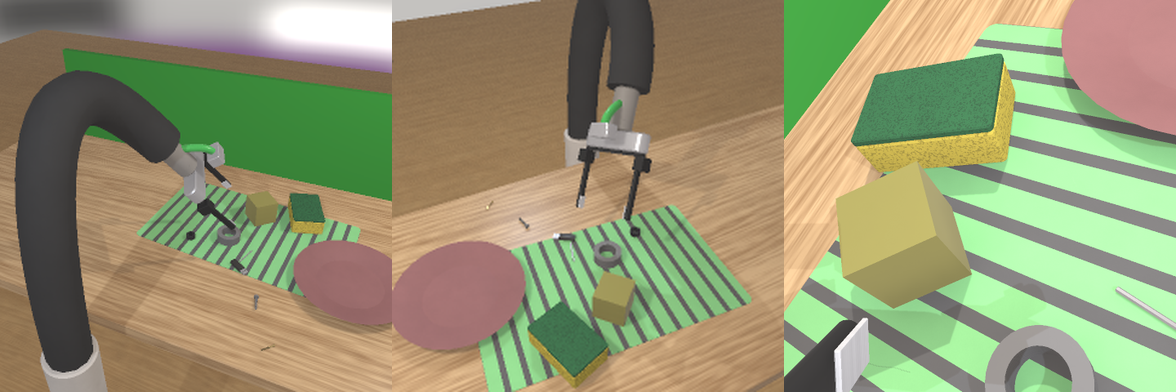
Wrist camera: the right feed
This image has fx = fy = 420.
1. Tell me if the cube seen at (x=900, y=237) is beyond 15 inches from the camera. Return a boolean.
false
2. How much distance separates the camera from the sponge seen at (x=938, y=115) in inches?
roughly 11.1 inches
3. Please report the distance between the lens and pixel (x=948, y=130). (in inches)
roughly 10.7 inches
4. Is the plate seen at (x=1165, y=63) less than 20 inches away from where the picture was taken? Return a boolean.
true
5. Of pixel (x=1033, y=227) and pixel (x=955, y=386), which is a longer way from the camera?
pixel (x=1033, y=227)
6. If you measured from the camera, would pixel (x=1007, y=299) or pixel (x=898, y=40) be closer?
pixel (x=1007, y=299)
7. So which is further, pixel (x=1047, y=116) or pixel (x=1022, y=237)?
pixel (x=1047, y=116)
